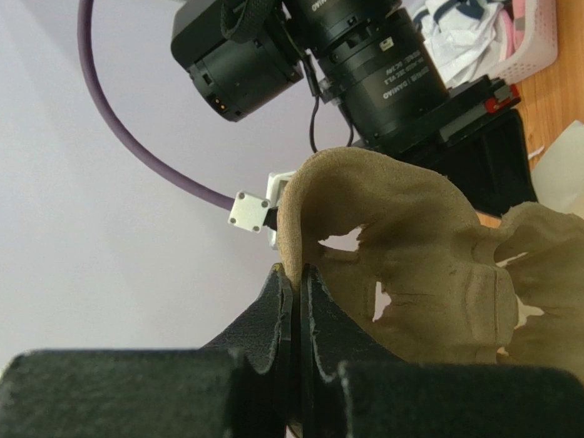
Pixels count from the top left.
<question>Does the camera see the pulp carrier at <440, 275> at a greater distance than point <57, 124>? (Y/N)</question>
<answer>N</answer>
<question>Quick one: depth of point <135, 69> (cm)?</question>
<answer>I'd estimate 74.7 centimeters.</answer>
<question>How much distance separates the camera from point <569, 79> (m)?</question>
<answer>It's roughly 0.589 meters from the lens.</answer>
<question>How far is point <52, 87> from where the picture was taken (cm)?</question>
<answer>I'd say 69.7 centimeters.</answer>
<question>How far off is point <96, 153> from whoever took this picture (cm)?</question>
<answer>71.0 centimeters, roughly.</answer>
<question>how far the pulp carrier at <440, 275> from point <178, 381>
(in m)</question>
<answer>0.151 meters or so.</answer>
